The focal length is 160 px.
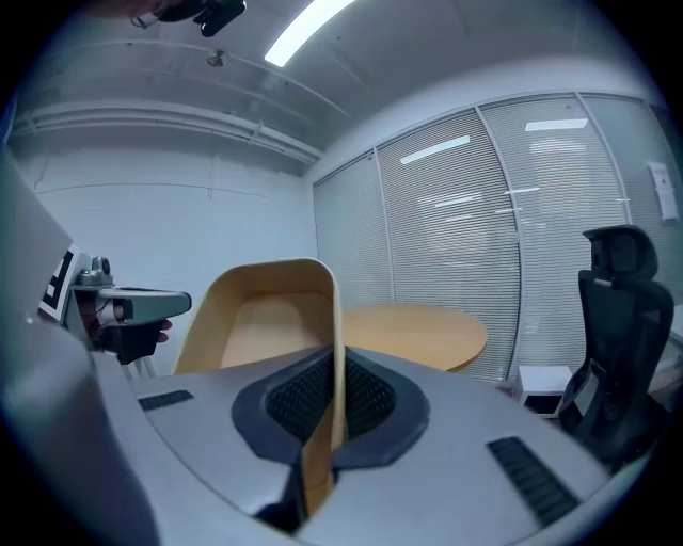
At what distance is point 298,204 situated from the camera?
2.31 meters

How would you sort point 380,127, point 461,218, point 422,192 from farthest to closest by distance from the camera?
1. point 380,127
2. point 422,192
3. point 461,218

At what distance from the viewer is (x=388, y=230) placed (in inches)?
59.42

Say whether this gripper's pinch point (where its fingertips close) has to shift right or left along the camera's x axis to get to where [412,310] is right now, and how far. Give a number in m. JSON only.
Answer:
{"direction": "right", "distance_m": 0.511}

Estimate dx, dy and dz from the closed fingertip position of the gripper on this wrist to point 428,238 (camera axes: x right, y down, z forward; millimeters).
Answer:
(741, -324, 1156)

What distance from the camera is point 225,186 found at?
5.234 ft

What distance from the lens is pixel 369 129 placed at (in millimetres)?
1501

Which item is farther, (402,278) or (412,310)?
(402,278)

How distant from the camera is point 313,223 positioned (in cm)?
228.1

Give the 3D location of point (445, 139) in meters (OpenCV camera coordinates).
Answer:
(0.897, -1.139, 1.022)

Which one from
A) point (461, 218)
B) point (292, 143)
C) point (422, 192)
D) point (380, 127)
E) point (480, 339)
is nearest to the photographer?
point (480, 339)

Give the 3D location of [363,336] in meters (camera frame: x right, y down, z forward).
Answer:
(0.105, 0.330, 0.763)

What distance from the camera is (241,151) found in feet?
5.67

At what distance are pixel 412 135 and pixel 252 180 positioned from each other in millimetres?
1985

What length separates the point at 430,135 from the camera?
1.10 metres

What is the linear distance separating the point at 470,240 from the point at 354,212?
1194 mm

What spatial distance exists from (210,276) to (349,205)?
175.0cm

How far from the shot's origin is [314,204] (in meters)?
2.27

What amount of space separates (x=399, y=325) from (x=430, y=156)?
143.0 centimetres

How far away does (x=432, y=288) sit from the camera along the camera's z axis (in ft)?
4.16

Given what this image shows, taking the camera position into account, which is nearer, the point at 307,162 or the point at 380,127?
the point at 380,127

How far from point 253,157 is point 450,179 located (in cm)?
244.7

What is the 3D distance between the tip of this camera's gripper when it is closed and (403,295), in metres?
1.48

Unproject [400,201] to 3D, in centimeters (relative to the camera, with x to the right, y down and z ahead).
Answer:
(54.9, -65.0, 139.6)

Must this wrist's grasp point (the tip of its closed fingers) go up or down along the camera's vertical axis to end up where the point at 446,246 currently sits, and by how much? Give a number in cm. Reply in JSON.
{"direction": "up", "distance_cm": 24.2}

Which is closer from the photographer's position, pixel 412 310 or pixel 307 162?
pixel 412 310

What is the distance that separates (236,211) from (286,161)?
1228 millimetres
